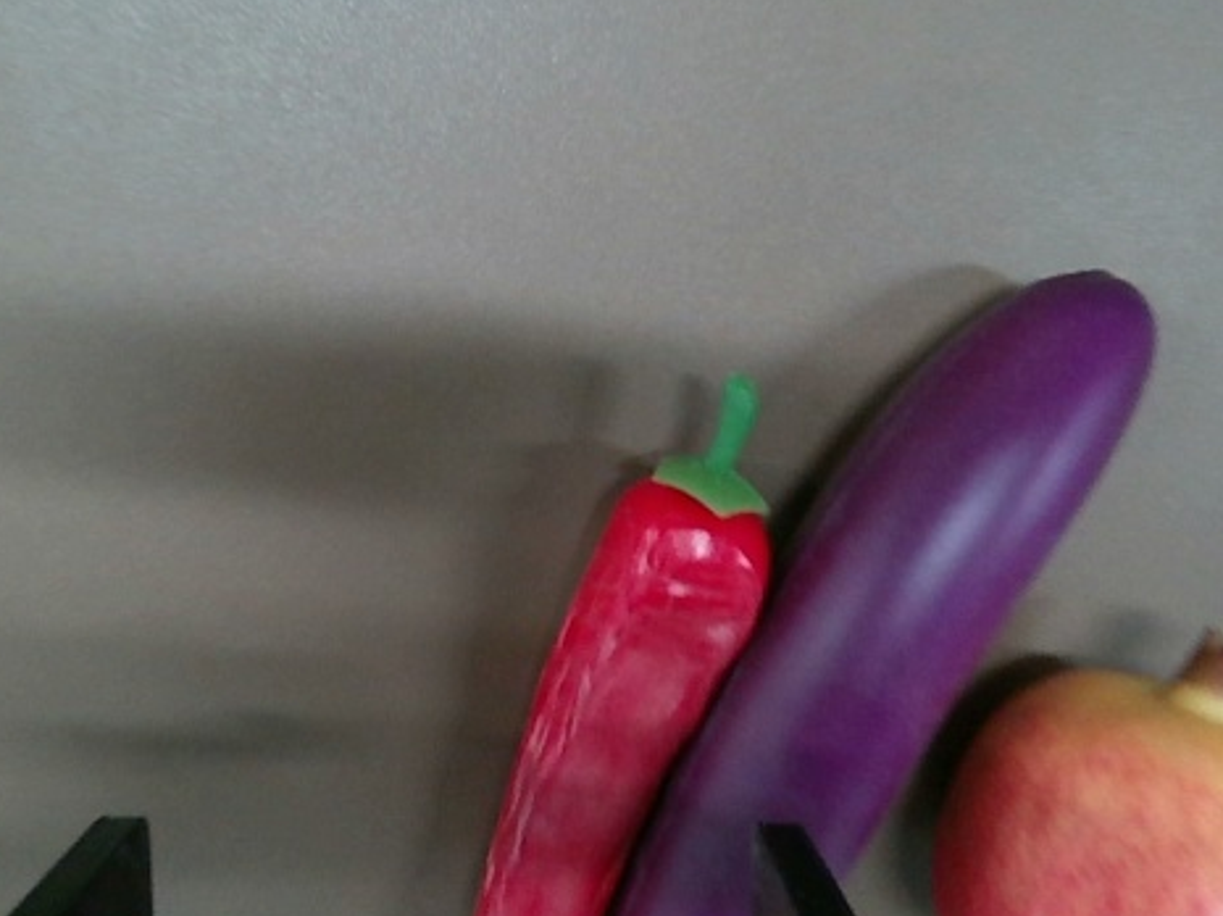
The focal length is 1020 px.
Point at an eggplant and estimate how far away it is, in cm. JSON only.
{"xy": [935, 525], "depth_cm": 17.3}
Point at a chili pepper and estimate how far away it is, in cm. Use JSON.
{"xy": [664, 606], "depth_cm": 18.1}
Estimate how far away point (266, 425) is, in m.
0.182
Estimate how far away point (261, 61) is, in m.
0.167
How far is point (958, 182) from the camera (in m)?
0.192
